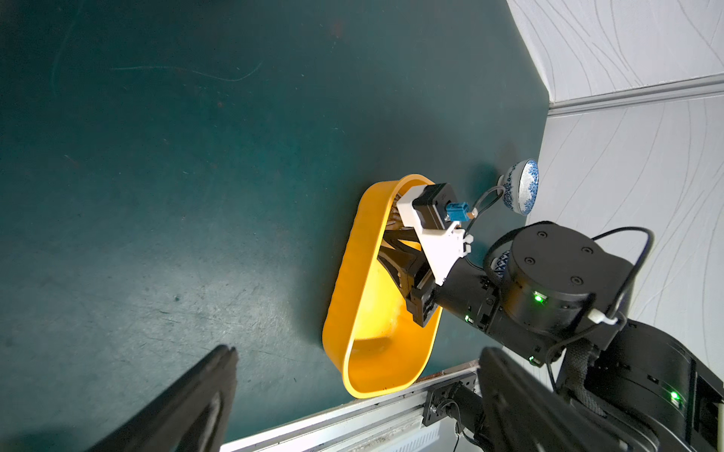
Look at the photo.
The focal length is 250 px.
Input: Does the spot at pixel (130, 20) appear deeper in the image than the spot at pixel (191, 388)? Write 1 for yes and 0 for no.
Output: 1
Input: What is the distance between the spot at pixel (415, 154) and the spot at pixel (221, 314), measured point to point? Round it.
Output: 12 inches.
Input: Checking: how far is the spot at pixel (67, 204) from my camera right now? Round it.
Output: 6 inches.
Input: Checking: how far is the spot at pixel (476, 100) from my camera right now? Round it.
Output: 18 inches.
